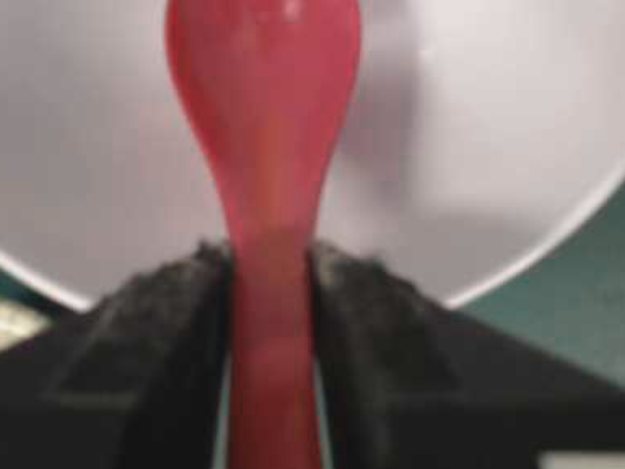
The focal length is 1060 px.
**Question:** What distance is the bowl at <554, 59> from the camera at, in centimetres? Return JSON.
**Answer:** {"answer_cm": 19.0}

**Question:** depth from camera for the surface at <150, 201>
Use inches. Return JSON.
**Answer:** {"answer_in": 8.3}

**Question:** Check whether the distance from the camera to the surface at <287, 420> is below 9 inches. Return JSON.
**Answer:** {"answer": true}

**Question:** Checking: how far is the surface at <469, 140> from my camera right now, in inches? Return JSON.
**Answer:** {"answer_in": 7.9}

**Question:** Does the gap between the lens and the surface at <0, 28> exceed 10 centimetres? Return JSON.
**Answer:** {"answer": true}

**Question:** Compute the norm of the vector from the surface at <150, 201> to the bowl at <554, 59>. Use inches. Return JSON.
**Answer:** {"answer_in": 3.2}

